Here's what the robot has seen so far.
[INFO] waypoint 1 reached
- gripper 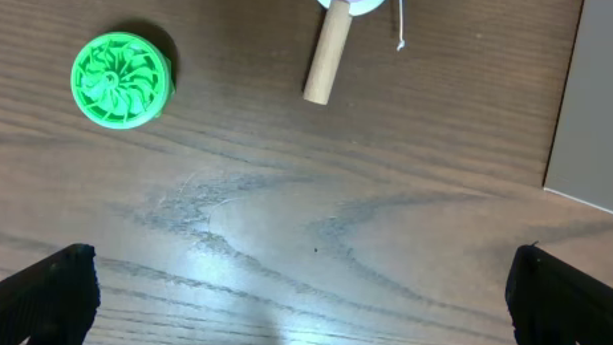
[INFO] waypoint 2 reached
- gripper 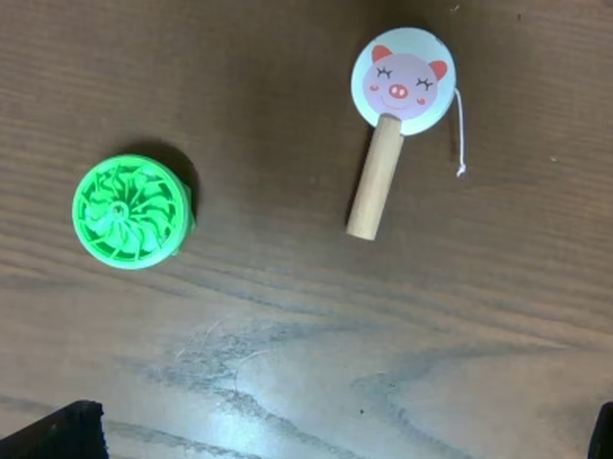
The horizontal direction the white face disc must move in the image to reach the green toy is left.
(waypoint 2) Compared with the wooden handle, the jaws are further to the left in the image.
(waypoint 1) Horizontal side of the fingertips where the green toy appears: left
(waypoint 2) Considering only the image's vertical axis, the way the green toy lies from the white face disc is down.
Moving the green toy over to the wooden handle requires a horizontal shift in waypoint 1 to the right.
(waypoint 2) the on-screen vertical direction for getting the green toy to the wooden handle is up
